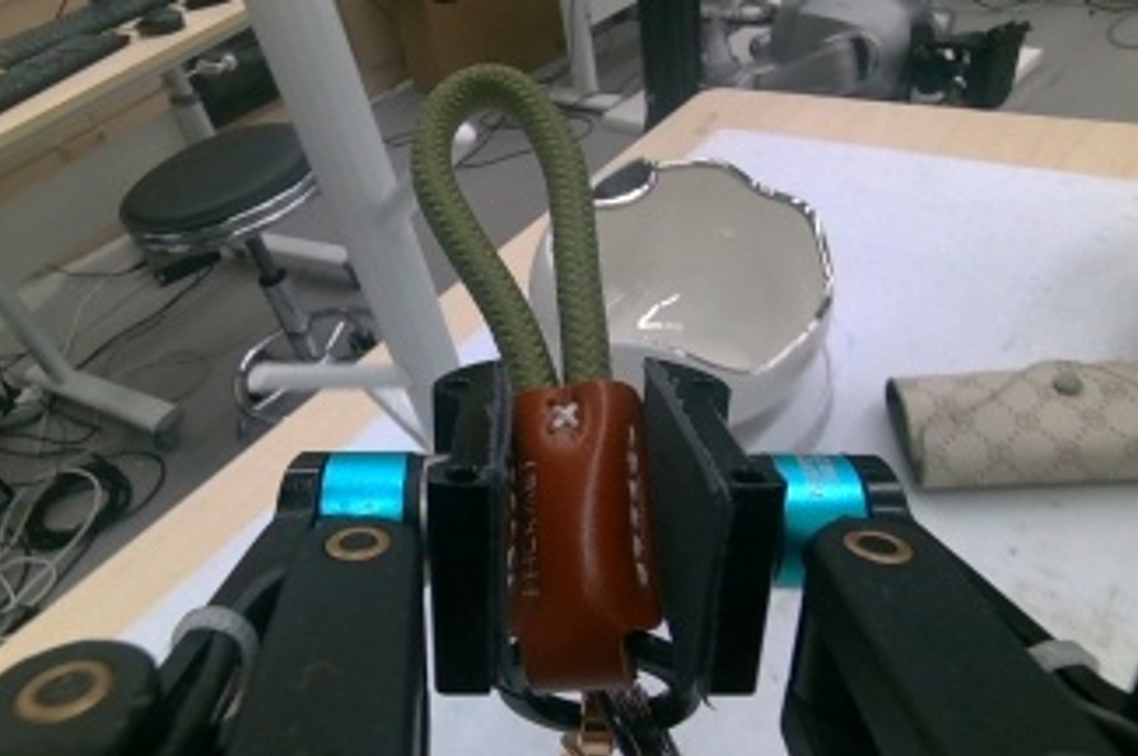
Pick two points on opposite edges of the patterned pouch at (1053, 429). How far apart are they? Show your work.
Physical size ≈ 5.1 cm
Endpoints: (1051, 361), (1056, 480)
Apparent size = √((1056 - 1051)² + (480 - 361)²) = 119 px
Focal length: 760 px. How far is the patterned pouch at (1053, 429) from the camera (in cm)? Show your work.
Depth = focal length × physical size / apparent size = 760 × 5.1 / 119 = 32.6 cm
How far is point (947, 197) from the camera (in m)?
0.484
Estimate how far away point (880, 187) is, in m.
0.506
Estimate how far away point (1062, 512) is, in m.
0.307
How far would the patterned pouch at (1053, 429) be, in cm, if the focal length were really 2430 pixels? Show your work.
Depth = focal length × physical size / apparent size = 2430 × 5.1 / 119 = 104.1 cm
